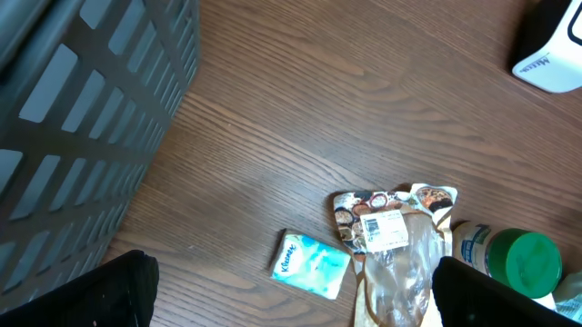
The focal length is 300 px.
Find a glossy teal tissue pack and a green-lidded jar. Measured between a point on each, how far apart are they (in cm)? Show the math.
Glossy teal tissue pack: at (310, 263), depth ≈ 31.0 cm
Green-lidded jar: at (514, 254), depth ≈ 28.9 cm
Offset in the image plane ≈ 20.1 cm
Depth offset = 31.0 - 28.9 = 2.1 cm
Distance = √(offset in the image plane² + depth offset²) = √(20.1² + 2.1²) = 20.2 cm
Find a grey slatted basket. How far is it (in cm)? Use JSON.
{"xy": [100, 66], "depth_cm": 12.8}
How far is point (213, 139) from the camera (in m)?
0.330
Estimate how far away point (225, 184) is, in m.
0.329
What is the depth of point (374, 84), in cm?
36.8
